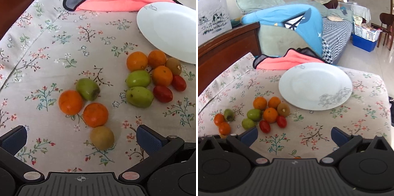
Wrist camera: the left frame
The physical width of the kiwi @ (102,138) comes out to 28 mm.
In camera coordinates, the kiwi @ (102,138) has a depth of 184 mm.
